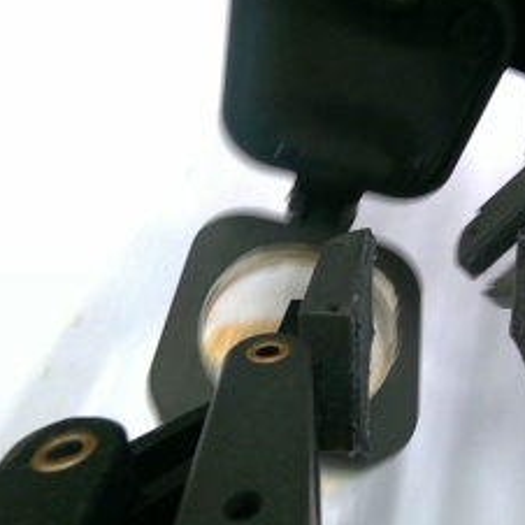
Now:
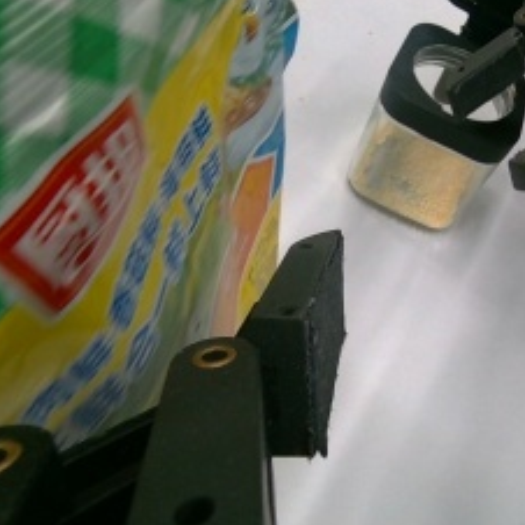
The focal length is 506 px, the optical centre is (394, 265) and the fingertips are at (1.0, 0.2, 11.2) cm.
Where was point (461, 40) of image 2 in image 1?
[294, 230]
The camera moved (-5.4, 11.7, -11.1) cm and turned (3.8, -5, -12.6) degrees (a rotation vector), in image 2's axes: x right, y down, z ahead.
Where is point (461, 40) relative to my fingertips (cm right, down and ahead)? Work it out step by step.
Same point in image 1: (294, 230)
Lens distortion: small
Without the rotation = (294, 230) rotated by (-3.8, 5, 12.6) degrees = (345, 248)
Shift in y = 248 - 40 = 208 px
Pixels from centre = 248 - 265 = -17 px
Depth = (focal length · move down - pixels from centre · move ahead) / shift = (506 · 11.7 - (-17) · (-11.1)) / 208 = (5920.2 - 188.7) / 208 = 5731.5 / 208 = 27.6 cm
Right of the camera = (x - centre x) · depth / focal length = (461 - 394) · 27.6 / 506 = 3.7 cm
Down from the camera = (y - centre y) · depth / focal length = (40 - 265) · 27.6 / 506 = -12.3 cm
From the fingertips = (right, down, depth) - fingertips = (3.7, -12.3, 27.6) - (1.0, 0.2, 11.2) = (2.7, -12.5, 16.4) cm
Between the fingers? no
